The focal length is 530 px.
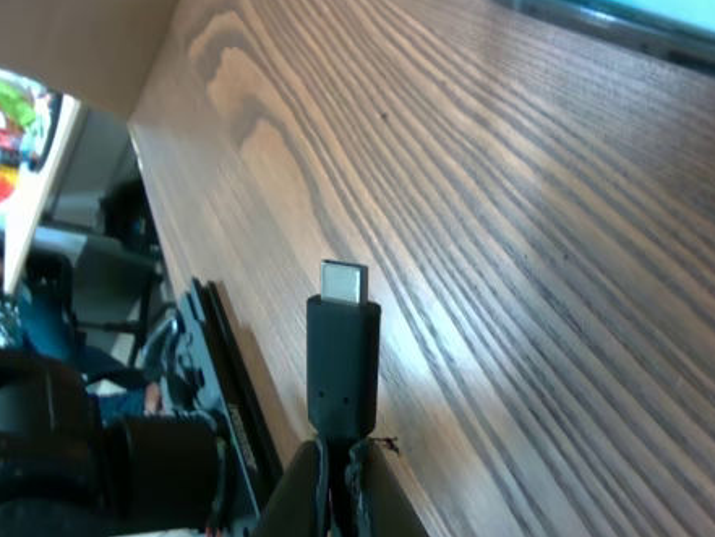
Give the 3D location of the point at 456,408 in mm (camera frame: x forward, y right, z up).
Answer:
(221, 41, -58)

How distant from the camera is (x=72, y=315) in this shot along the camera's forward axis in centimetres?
200.6

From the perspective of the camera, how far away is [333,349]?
0.298ft

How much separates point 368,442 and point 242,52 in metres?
0.431

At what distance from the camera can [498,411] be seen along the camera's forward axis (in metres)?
0.206

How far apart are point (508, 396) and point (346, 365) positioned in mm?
133

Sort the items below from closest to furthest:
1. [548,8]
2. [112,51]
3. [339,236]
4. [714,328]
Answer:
[714,328] → [548,8] → [339,236] → [112,51]

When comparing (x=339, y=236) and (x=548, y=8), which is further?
(x=339, y=236)

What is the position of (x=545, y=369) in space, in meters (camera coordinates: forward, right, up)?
(0.195, 0.069, -0.037)

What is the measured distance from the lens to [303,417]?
294mm

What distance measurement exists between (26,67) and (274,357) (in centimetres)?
50.7

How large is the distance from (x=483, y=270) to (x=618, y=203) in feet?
0.190

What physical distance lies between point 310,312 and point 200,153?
0.421m

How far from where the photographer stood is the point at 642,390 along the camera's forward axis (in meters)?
0.170

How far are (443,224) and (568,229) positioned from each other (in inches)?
2.40

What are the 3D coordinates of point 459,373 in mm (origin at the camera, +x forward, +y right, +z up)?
(222, 43, -44)

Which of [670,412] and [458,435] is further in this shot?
[458,435]

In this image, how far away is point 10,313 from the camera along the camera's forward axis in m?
1.911

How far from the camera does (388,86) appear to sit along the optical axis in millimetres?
294

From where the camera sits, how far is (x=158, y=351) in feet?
1.269

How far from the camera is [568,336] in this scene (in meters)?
0.191

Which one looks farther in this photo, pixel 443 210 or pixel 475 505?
pixel 443 210

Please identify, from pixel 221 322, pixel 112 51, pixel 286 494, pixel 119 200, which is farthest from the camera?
pixel 119 200
